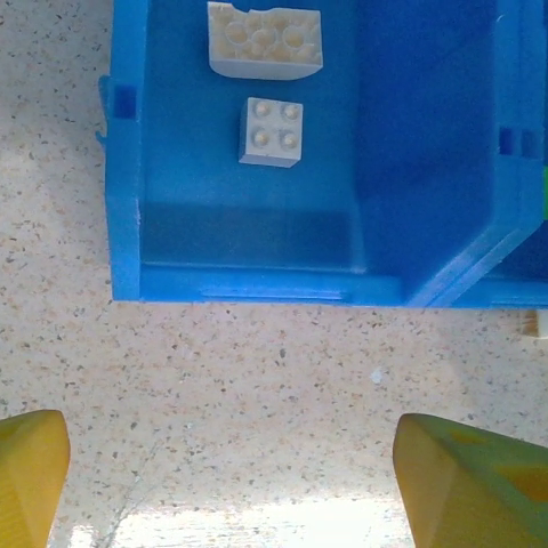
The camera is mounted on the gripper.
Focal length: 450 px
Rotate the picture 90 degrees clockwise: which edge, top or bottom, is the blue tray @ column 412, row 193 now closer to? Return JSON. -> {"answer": "bottom"}
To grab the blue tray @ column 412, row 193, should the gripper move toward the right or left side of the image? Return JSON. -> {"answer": "right"}
